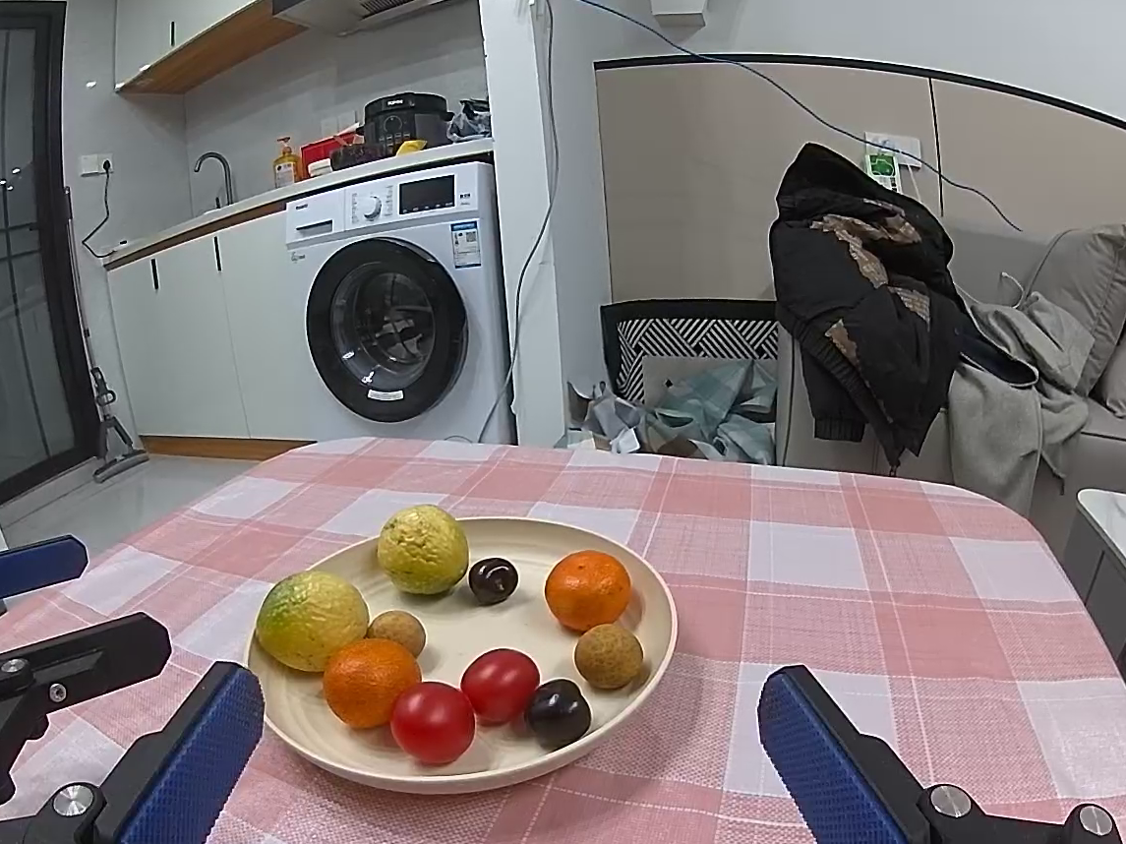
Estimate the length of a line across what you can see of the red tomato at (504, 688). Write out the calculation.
Physical size ≈ 2.7 cm
Endpoints: (485, 654), (519, 714)
Apparent size = √((519 - 485)² + (714 - 654)²) = 69 px
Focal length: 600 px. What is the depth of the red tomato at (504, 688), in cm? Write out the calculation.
Depth = focal length × physical size / apparent size = 600 × 2.7 / 69 = 23.5 cm
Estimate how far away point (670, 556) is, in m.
0.35
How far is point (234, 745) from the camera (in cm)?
9.3
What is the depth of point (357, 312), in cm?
153.6
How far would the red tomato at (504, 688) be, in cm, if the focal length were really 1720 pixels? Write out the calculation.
Depth = focal length × physical size / apparent size = 1720 × 2.7 / 69 = 67.3 cm
